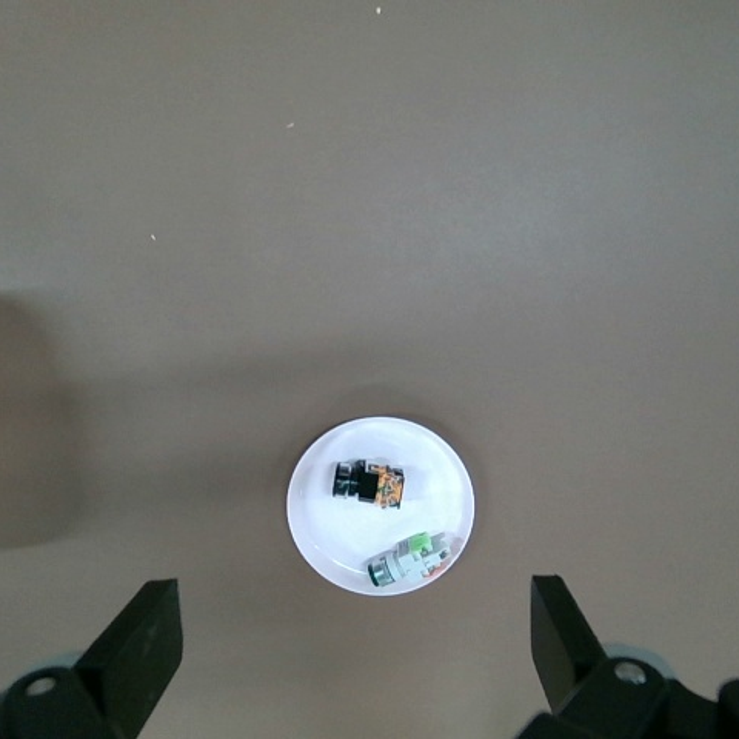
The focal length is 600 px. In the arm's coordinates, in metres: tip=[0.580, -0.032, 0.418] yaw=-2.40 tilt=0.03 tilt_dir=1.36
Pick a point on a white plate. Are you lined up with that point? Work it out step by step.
White plate: at (337, 531)
Spot straight below the gripper: (390, 375)
Error right in the image ≈ -0.056 m
Error up in the image ≈ -0.156 m
Image right, in the arm's axes = (cos(yaw), sin(yaw)) = (cos(-2.40), sin(-2.40)) = (-0.737, -0.675)
Image up, in the arm's axes = (-sin(yaw), cos(yaw)) = (0.675, -0.737)
Move = error right × image right + error up × image up = -0.056 × (-0.737, -0.675) + (-0.156) × (0.675, -0.737) = (-0.064, 0.153) m
Goal = tip + move = (0.580, -0.032) + (-0.064, 0.153) = (0.516, 0.121) m
Distance to move = √((-0.064)² + 0.153²) = 0.166 m
Lined up (within 0.02 m)? 0.166 ≥ 0.02, so no
